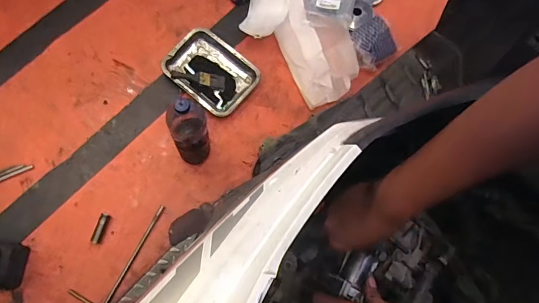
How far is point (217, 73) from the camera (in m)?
1.06
